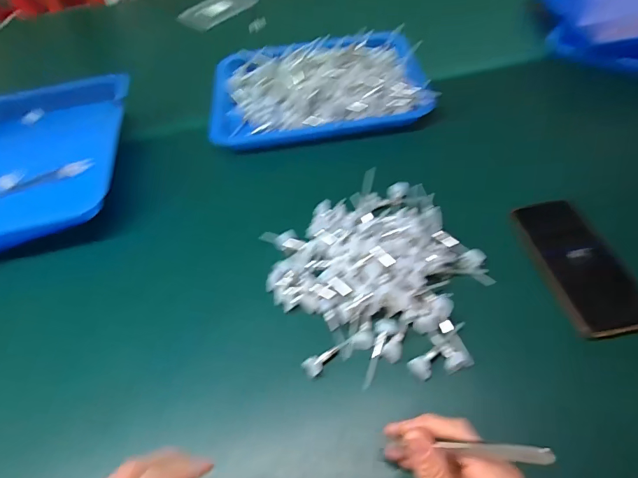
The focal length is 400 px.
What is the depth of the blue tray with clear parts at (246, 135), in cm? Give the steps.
Edges: (211, 108), (426, 74)
Real size ≈ 35.0 cm
Size in pixels = √((426 − 211)² + (108 − 74)²) = 218 px
Depth = focal length × real size / size in pixels = 400 × 35.0 / 218 = 64.2 cm
